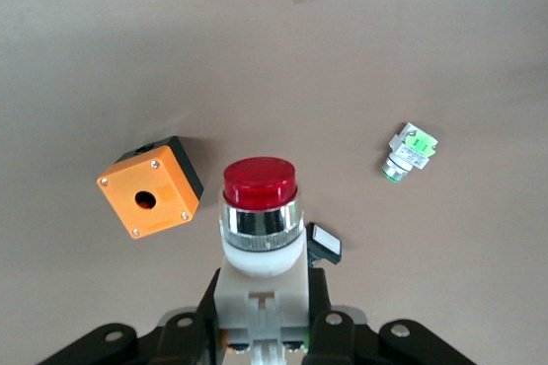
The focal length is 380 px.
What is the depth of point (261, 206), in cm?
11.6
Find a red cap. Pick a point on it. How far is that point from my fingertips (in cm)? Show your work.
Where the fingertips would meet: pixel (270, 289), depth ≈ 16.4 cm
Red cap: pixel (259, 182), depth ≈ 11.7 cm
Ahead = object depth − fingertip depth = 11.7 − 16.4 = -4.7 cm
Right of the fingertips ≈ 0.0 cm
Down from the fingertips ≈ -5.1 cm
Distance = √(ahead² + right² + down²) = √((-4.7)² + 0.0² + (-5.1)²) = 6.9 cm
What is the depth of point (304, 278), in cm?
12.6
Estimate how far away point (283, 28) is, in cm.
38.6
